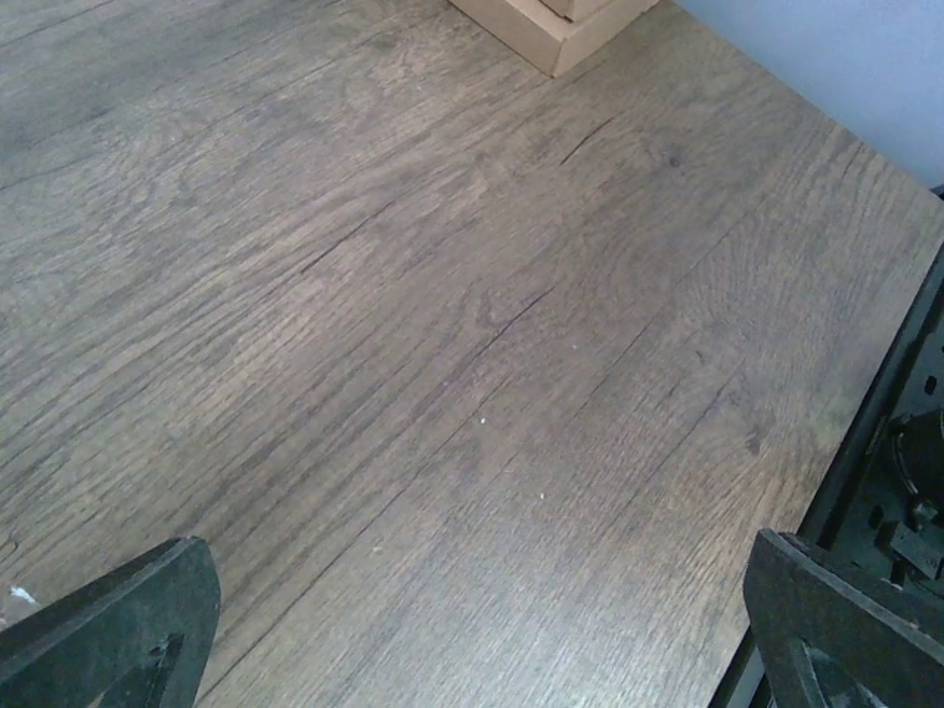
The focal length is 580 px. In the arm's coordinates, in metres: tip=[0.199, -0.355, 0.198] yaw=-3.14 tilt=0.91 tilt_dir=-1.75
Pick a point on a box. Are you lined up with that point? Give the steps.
Box: at (555, 43)
Going straight down, the gripper lands at: (391, 616)
Offset right in the image ≈ 0.090 m
Offset up in the image ≈ 0.366 m
Image right, in the arm's axes = (cos(yaw), sin(yaw)) = (cos(-3.14), sin(-3.14)) = (-1.000, -0.002)
Image up, in the arm's axes = (-sin(yaw), cos(yaw)) = (0.002, -1.000)
Move = offset right × image right + offset up × image up = 0.090 × (-1.000, -0.002) + 0.366 × (0.002, -1.000) = (-0.089, -0.366) m
New position = tip + move = (0.199, -0.355) + (-0.089, -0.366) = (0.110, -0.721) m
Length of the move = √((-0.089)² + (-0.366)²) = 0.377 m
Lined up (within 0.02 m)? 0.377 ≥ 0.02, so no
